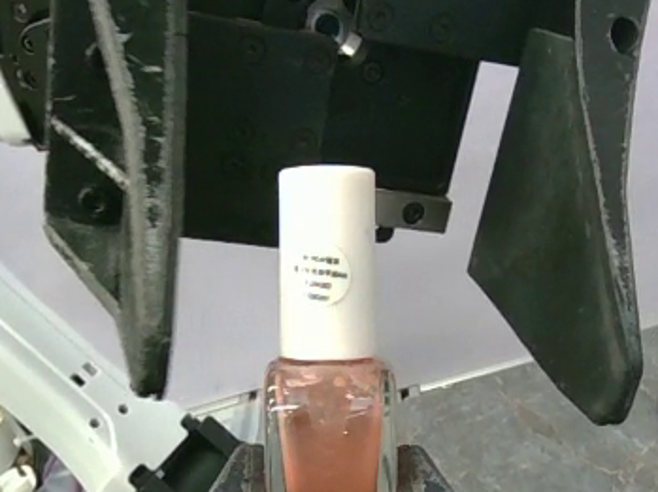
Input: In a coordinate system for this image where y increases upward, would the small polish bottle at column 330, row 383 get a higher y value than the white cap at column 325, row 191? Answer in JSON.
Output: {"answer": "no"}
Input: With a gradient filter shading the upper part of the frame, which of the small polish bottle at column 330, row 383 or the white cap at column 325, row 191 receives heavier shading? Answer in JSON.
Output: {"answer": "the white cap"}
